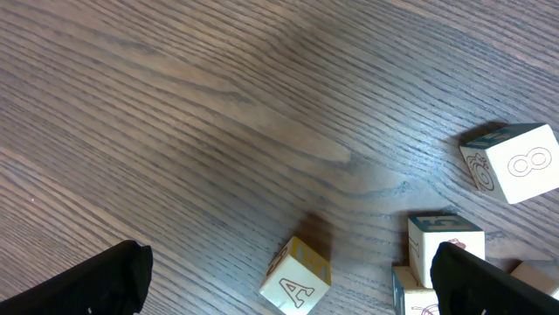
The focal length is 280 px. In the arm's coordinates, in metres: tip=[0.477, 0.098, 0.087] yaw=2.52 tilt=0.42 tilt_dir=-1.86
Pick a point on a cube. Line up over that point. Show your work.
Cube: at (511, 158)
Going straight down, the gripper lands at: (299, 201)
Gap right in the picture ≈ 0.106 m
Gap up in the picture ≈ 0.032 m
Picture right, in the arm's axes = (cos(yaw), sin(yaw)) = (cos(2.52), sin(2.52)) = (-0.813, 0.582)
Picture up, in the arm's axes = (-sin(yaw), cos(yaw)) = (-0.582, -0.813)
Move = gap right × picture right + gap up × picture up = 0.106 × (-0.813, 0.582) + 0.032 × (-0.582, -0.813) = (-0.105, 0.036) m
Target = tip + move = (0.477, 0.098) + (-0.105, 0.036) = (0.372, 0.134) m
Distance to move = √((-0.105)² + 0.036²) = 0.111 m
Lined up already (within 0.02 m)? 0.111 ≥ 0.02, so no
